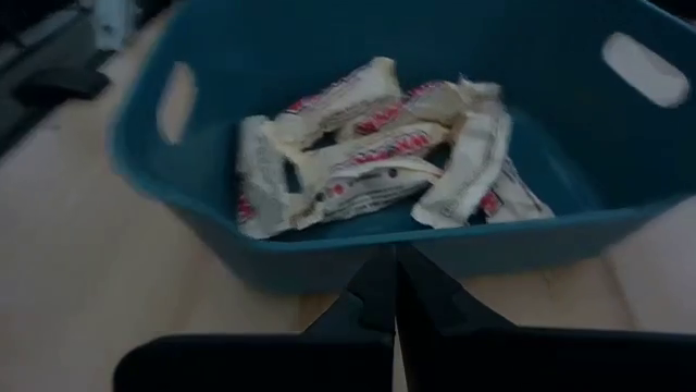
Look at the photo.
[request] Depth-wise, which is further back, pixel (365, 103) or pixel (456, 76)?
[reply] Pixel (456, 76).
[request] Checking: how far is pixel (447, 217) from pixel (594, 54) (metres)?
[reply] Around 0.112 m.
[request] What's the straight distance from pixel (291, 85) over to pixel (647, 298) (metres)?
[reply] Around 0.208 m.
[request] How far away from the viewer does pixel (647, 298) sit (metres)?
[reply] Around 0.152 m.
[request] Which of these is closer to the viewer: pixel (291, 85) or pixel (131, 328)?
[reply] Pixel (131, 328).
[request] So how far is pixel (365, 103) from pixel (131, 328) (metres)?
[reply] Around 0.153 m.
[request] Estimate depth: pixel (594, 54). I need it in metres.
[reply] Around 0.172 m.
